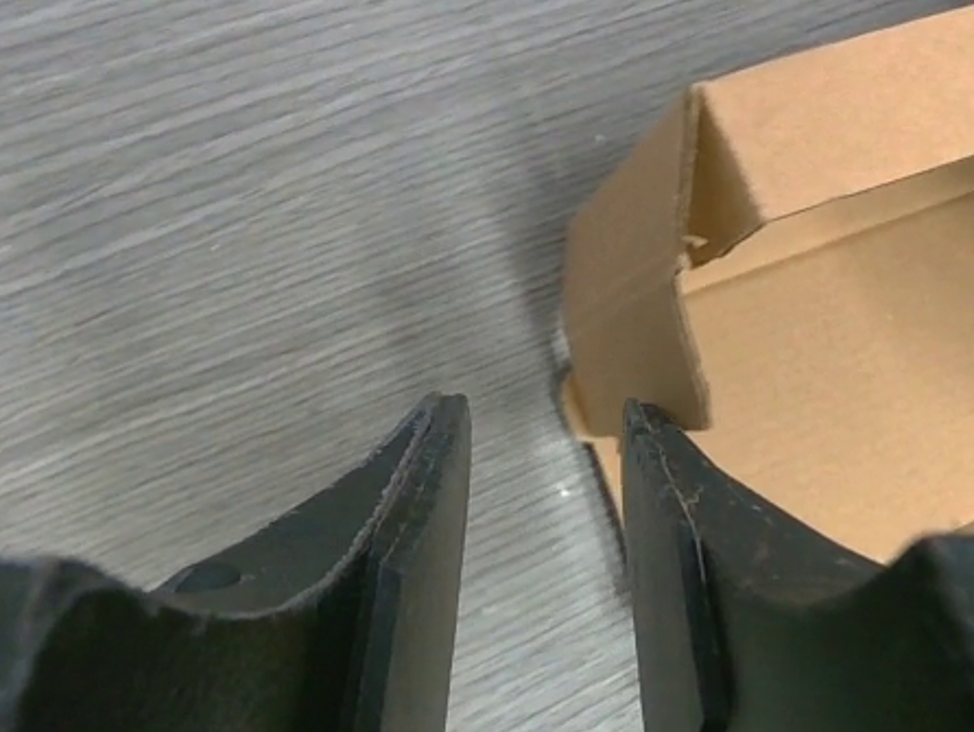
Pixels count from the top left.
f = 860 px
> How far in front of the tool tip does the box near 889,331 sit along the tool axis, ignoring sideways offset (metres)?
0.058
